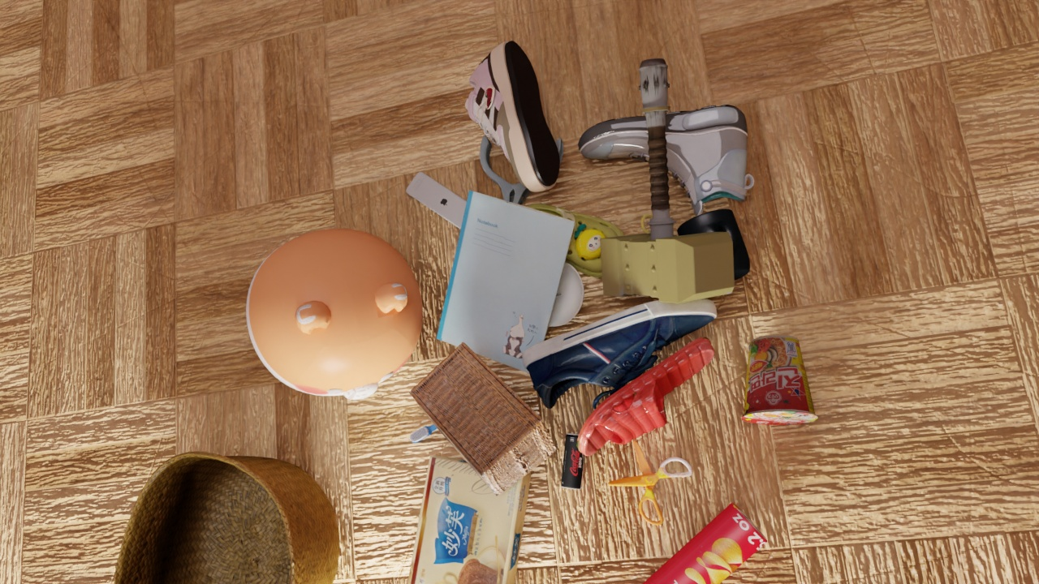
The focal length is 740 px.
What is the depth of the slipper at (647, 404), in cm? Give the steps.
Edges: (577, 446), (714, 355)
True size parallel to the image plane ≈ 23.6 cm
Apparent size = √((714 − 577)² + (446 − 355)²) = 164 px
Depth = focal length × true size ÷ apparent size = 740 × 23.6 ÷ 164 = 106.5 cm
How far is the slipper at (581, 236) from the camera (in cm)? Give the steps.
Edges: (530, 204), (600, 277)
True size parallel to the image plane ≈ 15.8 cm
Apparent size = √((600 − 530)² + (277 − 204)²) = 101 px
Depth = focal length × true size ÷ apparent size = 740 × 15.8 ÷ 101 = 115.8 cm
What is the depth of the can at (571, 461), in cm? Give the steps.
Edges: (575, 434), (570, 488)
True size parallel to the image plane ≈ 8.3 cm
Apparent size = √((575 − 570)² + (488 − 434)²) = 54 px
Depth = focal length × true size ÷ apparent size = 740 × 8.3 ÷ 54 = 113.7 cm
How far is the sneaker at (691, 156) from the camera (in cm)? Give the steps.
Edges: (578, 149), (747, 127)
True size parallel to the image plane ≈ 26.2 cm
Apparent size = √((747 − 578)² + (149 − 127)²) = 170 px
Depth = focal length × true size ÷ apparent size = 740 × 26.2 ÷ 170 = 114.0 cm
